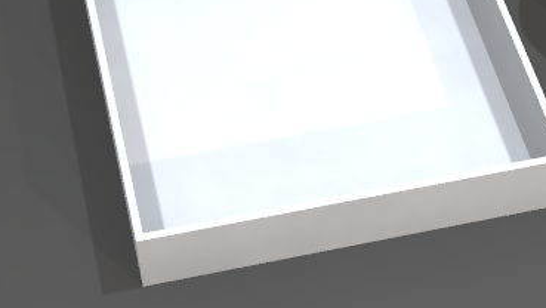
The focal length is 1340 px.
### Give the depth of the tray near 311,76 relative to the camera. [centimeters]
78.2

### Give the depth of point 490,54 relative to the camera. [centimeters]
78.8

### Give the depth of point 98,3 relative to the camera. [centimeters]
81.3

